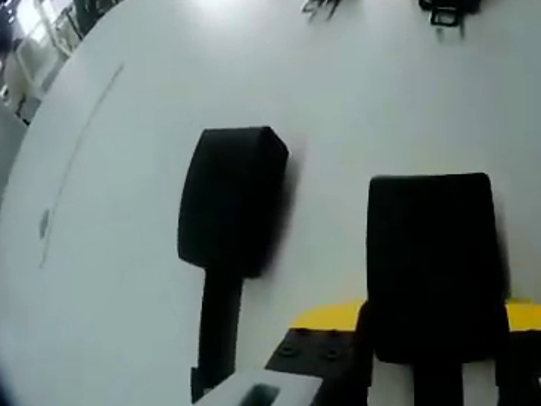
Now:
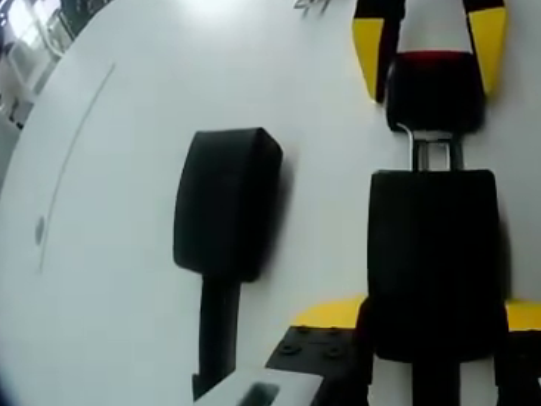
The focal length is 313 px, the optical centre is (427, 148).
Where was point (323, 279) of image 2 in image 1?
[325, 277]
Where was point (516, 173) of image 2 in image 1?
[519, 176]
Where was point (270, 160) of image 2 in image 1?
[276, 158]
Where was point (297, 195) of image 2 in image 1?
[301, 194]
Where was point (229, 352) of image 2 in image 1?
[229, 348]
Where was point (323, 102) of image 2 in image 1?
[329, 104]
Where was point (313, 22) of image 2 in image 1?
[320, 26]
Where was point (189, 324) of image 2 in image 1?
[190, 319]
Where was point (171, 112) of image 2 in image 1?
[179, 112]
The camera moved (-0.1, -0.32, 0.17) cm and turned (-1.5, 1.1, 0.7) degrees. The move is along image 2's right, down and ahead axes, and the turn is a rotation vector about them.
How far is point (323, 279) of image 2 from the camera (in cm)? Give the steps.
In image 1: (325, 277)
Lens distortion: too large to triangulate
Depth by eye ≈ 12.6 cm
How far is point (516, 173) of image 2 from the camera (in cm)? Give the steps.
In image 1: (519, 176)
Lens distortion: small
With the camera's turn undone = (519, 176) rotated by (1.5, -1.1, -0.7) degrees = (513, 167)
Parallax in y = 167 − 173 = -6 px, too small to triangulate
Depth by eye ≈ 15.5 cm
